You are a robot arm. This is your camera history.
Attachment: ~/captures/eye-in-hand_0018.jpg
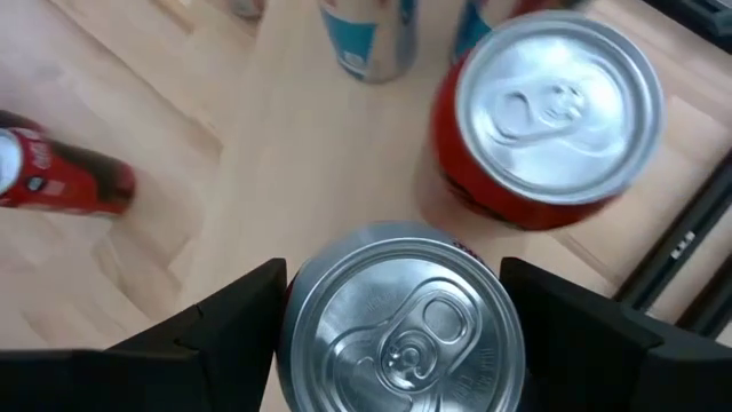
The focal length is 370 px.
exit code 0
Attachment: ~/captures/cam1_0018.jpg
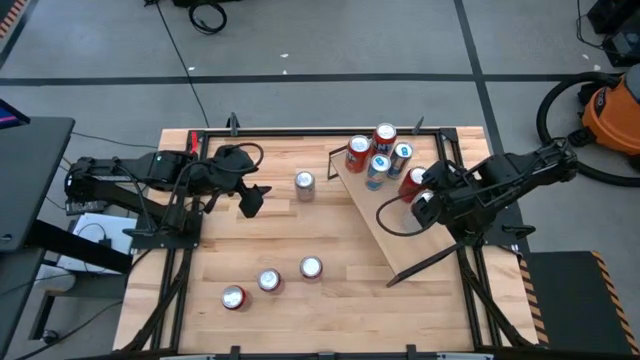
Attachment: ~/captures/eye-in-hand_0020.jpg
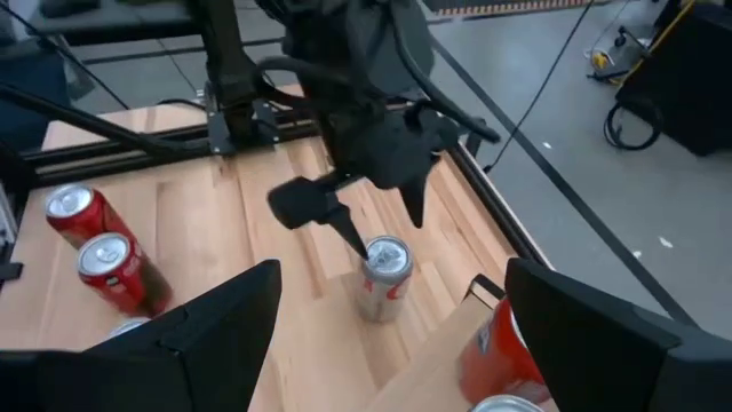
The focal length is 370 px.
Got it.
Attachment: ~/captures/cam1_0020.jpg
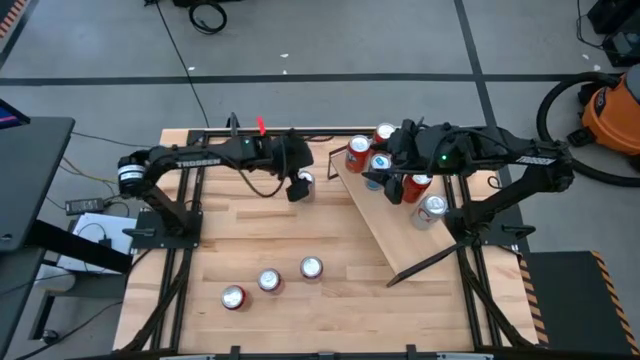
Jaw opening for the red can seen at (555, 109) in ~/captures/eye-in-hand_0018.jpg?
My estimate is 0.055 meters.
